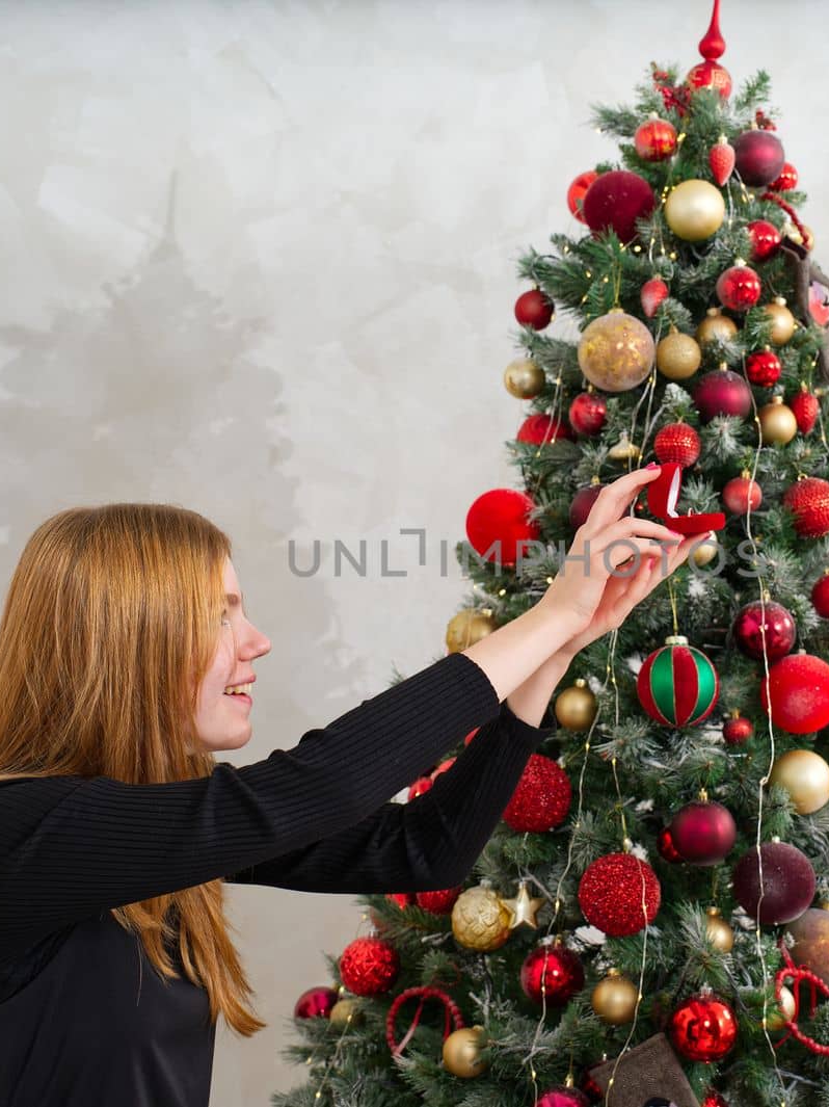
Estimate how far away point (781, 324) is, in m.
1.912
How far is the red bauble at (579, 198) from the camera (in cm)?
209.0
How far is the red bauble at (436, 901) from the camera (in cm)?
190.4
